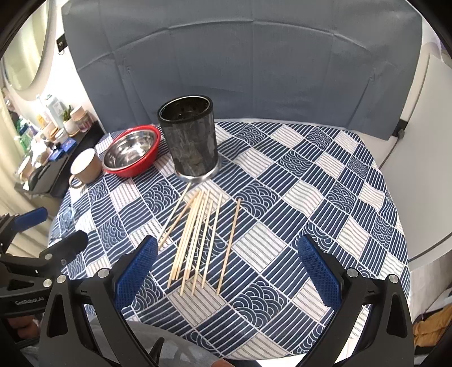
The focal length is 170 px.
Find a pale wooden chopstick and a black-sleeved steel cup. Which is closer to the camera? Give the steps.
Pale wooden chopstick: pixel (236, 216), depth ≈ 33.4 cm
Black-sleeved steel cup: pixel (186, 119), depth ≈ 26.6 cm
Comparison: 26.6 < 33.4
Closer: black-sleeved steel cup
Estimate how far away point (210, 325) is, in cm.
22.0
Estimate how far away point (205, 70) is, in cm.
38.8
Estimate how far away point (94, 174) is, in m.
0.40
